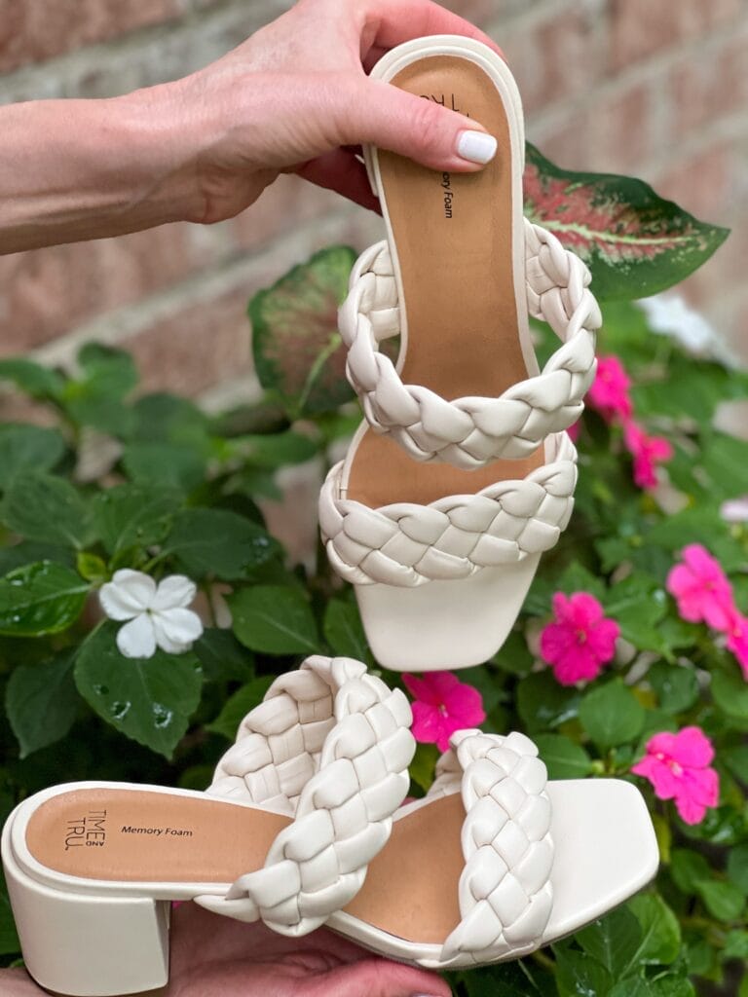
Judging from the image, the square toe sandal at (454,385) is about 24 centimetres long.
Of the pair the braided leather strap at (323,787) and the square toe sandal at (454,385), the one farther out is the square toe sandal.
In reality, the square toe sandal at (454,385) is 9 centimetres wide.
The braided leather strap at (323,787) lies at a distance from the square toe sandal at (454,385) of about 20 centimetres.
